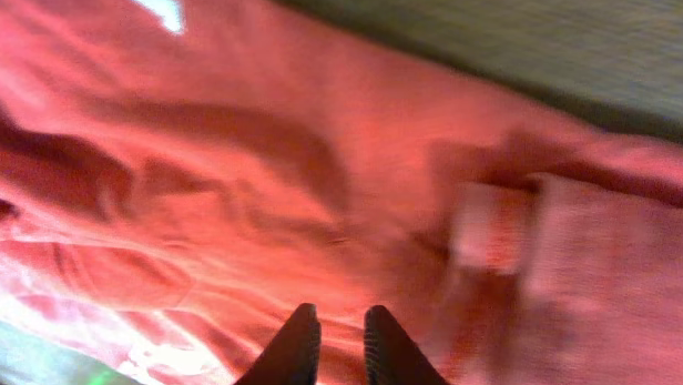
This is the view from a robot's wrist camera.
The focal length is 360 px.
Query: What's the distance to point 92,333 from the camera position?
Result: Somewhere near 8.2 inches.
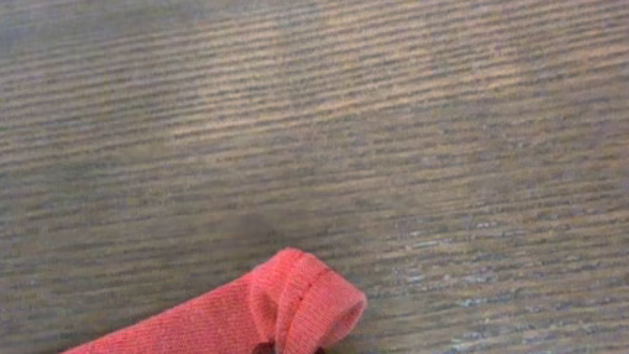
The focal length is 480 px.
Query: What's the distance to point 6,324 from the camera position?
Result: Somewhere near 4.0 inches.
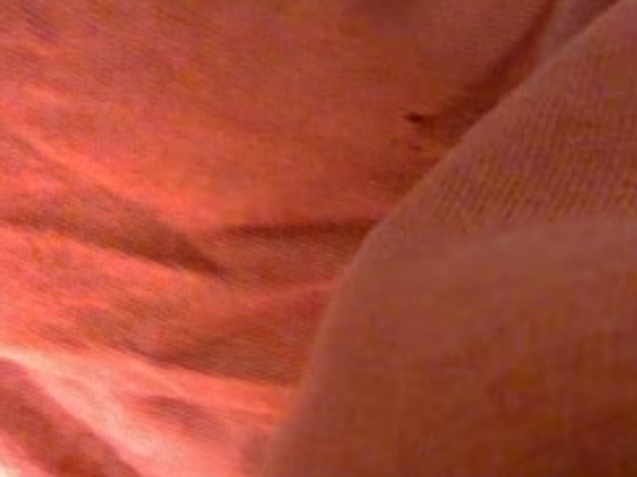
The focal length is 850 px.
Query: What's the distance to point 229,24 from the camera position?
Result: Somewhere near 6.0 inches.
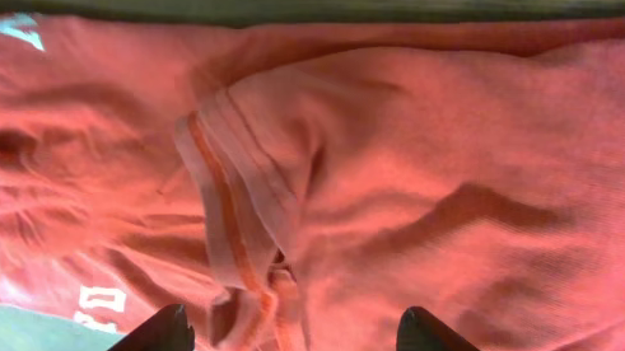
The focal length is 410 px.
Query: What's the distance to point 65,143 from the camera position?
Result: Somewhere near 8.9 inches.
